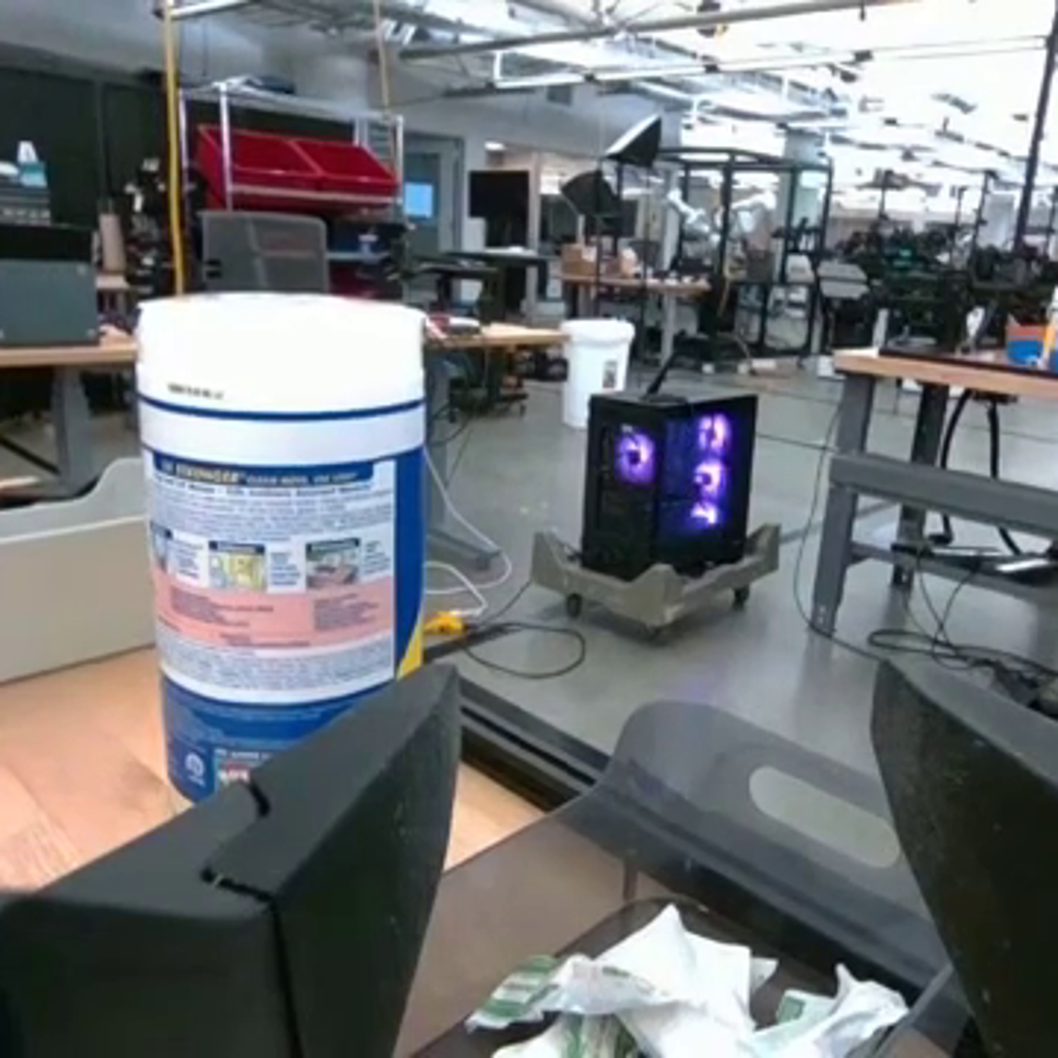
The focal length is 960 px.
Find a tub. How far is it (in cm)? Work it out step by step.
Pixel: (280, 542)
Endpoints: (147, 551), (429, 532)
Apparent size = sqrt((429 - 147)**2 + (551 - 532)**2) = 283 px
Physical size ~ 10.9 cm
Depth = focal length * physical size / apparent size = 960 * 10.9 / 283 = 37.0 cm
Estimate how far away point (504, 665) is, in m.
2.65
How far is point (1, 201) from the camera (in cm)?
355.9
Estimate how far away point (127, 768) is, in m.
0.45
